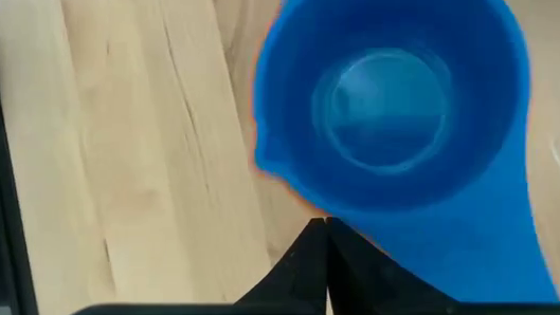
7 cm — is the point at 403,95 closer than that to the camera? nope
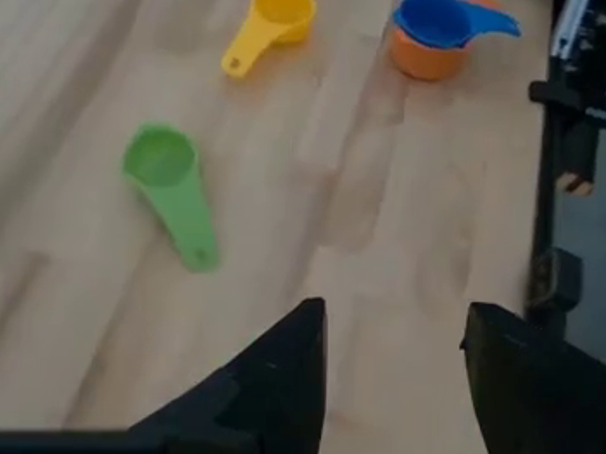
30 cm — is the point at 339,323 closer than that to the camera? nope
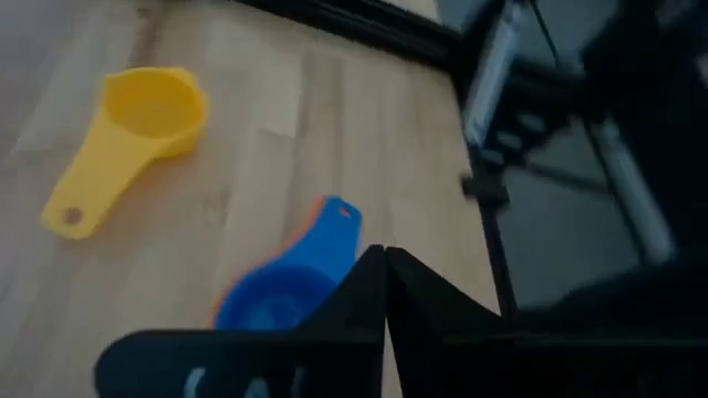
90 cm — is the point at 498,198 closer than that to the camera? yep
